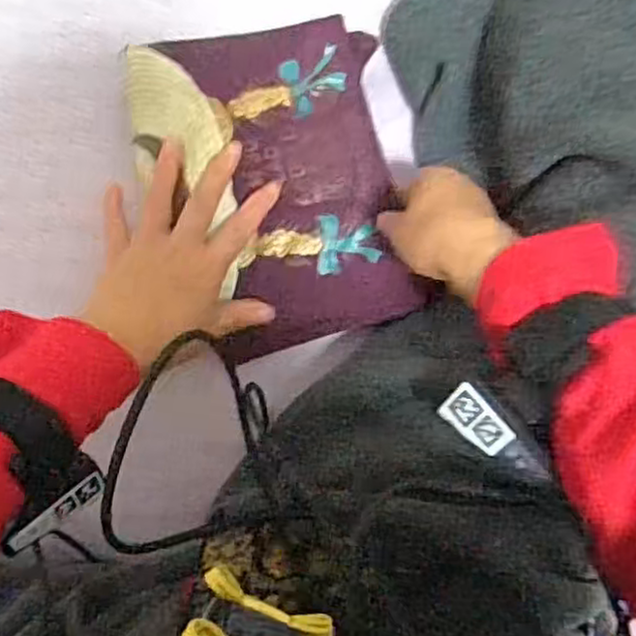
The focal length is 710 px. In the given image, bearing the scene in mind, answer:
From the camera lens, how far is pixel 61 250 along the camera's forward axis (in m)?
0.493

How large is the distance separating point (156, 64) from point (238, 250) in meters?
0.136

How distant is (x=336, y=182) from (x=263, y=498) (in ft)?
0.707

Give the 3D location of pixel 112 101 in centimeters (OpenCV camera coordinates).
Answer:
(-15.1, -15.9, 51.0)

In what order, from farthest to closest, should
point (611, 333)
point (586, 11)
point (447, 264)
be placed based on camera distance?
point (586, 11) → point (447, 264) → point (611, 333)

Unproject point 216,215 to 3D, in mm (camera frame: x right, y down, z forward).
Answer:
(-68, -68, 468)

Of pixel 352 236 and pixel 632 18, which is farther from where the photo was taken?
pixel 352 236

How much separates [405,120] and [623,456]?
1.005 ft

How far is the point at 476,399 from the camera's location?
0.378 metres

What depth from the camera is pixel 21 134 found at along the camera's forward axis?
0.499 meters

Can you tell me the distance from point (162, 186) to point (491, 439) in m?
0.261

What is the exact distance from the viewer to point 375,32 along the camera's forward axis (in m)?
0.541

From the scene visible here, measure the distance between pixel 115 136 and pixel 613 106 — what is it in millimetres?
323

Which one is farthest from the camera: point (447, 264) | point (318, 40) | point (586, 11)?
point (318, 40)

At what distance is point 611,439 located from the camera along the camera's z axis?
0.317 metres

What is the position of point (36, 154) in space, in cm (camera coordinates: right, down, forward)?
(-20.5, -11.9, 50.0)

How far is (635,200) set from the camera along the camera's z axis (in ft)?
1.246

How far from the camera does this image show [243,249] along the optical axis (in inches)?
18.68

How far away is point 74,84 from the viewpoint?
1.669ft

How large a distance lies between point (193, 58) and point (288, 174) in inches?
4.01

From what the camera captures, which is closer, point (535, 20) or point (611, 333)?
point (611, 333)

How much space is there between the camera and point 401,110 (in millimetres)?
534

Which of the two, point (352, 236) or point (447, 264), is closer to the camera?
point (447, 264)
